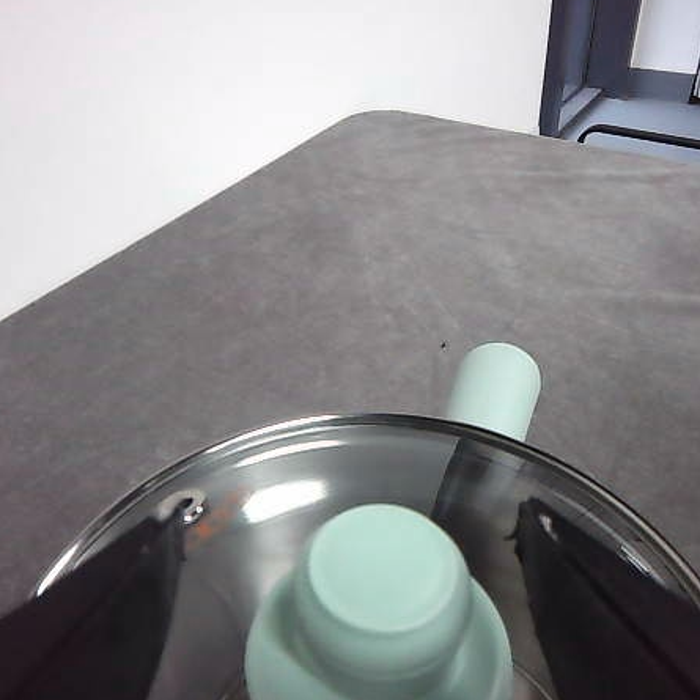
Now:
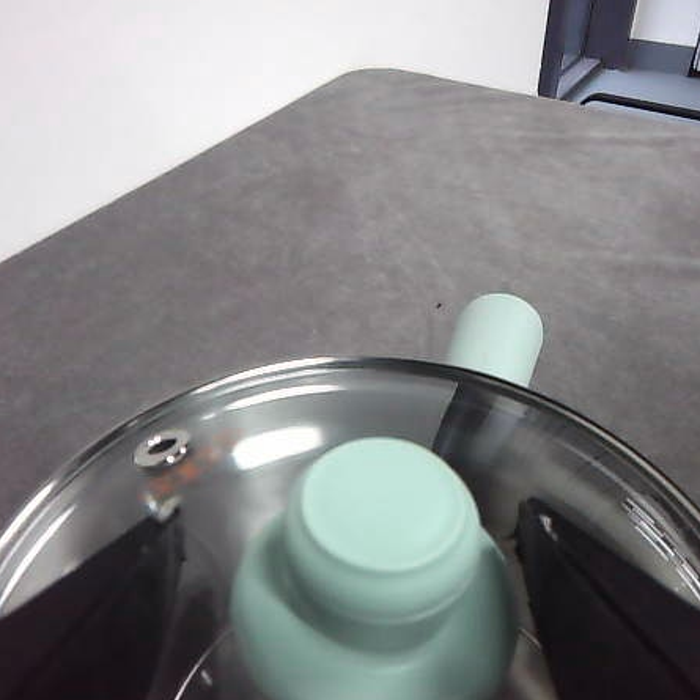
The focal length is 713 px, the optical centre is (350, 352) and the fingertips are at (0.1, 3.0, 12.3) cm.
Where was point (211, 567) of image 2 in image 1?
[228, 617]
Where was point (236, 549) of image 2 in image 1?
[250, 599]
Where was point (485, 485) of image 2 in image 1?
[484, 533]
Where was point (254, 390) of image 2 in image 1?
[264, 448]
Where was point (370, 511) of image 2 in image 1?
[372, 575]
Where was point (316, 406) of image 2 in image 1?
[324, 460]
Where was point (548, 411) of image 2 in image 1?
[543, 464]
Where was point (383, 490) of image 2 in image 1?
[383, 554]
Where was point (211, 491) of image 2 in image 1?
[225, 544]
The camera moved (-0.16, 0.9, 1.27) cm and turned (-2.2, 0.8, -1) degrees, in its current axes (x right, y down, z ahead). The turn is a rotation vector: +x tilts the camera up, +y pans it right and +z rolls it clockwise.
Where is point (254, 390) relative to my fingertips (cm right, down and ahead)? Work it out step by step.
Same point in image 1: (264, 448)
Lens distortion: small
Without the rotation = (264, 448) rotated by (2.2, -0.8, 1) degrees = (253, 419)
Parallax in y = 419 - 390 = 29 px
Pixels from centre = 419 - 352 = 67 px
Depth = (focal length × move down - pixels from centre × move ahead) / parallax = (713 × 0.9 - 67 × 1.27) / 29 = (641.7 - 85.09) / 29 = 556.61 / 29 = 19.2 cm
Right of the camera = (x - centre x) × depth / focal length = (254 - 350) × 19.2 / 713 = -2.6 cm
Down from the camera = (y - centre y) × depth / focal length = (390 - 352) × 19.2 / 713 = 1.0 cm
From the fingertips = (right, down, depth) - fingertips = (-2.6, 1.0, 19.2) - (0.1, 3.0, 12.3) = (-2.7, -2.0, 6.9) cm
If I closed now, would that point be between the fingertips? no
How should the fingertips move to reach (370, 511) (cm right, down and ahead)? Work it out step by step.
Same point in image 1: (372, 575)
Lens distortion: small
Without the rotation = (372, 575) rotated by (2.2, -0.8, 1) degrees = (358, 545)
Parallax in y = 545 - 511 = 34 px
Pixels from centre = 545 - 352 = 193 px
Depth = (focal length × move down - pixels from centre × move ahead) / parallax = (713 × 0.9 - 193 × 1.27) / 34 = (641.7 - 245.11) / 34 = 396.59 / 34 = 11.7 cm
Right of the camera = (x - centre x) × depth / focal length = (370 - 350) × 11.7 / 713 = 0.3 cm
Down from the camera = (y - centre y) × depth / focal length = (511 - 352) × 11.7 / 713 = 2.6 cm
From the fingertips = (right, down, depth) - fingertips = (0.3, 2.6, 11.7) - (0.1, 3.0, 12.3) = (0.2, -0.4, -0.6) cm
If I closed now, would that point be between the fingertips? yes
